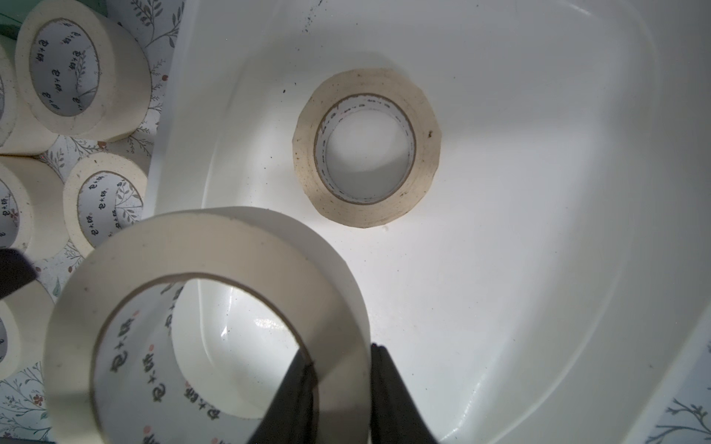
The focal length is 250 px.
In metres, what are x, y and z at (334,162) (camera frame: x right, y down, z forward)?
(-0.012, -0.051, 0.241)

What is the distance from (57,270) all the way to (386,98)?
436 millimetres

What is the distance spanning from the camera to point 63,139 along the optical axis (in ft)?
0.950

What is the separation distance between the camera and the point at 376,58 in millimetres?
225

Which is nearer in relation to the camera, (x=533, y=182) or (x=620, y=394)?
(x=620, y=394)

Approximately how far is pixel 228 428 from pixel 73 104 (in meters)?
0.353

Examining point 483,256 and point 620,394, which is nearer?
point 620,394

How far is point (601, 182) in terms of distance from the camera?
0.684 ft

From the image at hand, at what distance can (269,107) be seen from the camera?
243 millimetres

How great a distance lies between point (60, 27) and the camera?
245mm

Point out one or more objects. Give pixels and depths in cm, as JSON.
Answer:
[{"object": "box floor", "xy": [538, 192], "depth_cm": 21.6}]

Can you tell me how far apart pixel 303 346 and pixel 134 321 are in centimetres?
8.2

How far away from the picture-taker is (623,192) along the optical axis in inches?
8.17

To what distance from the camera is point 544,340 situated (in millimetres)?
217

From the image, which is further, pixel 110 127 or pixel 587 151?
pixel 110 127

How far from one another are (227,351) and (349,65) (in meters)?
0.309

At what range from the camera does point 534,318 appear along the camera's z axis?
224 mm

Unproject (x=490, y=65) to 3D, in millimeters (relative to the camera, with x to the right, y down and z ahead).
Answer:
(122, -122, 211)
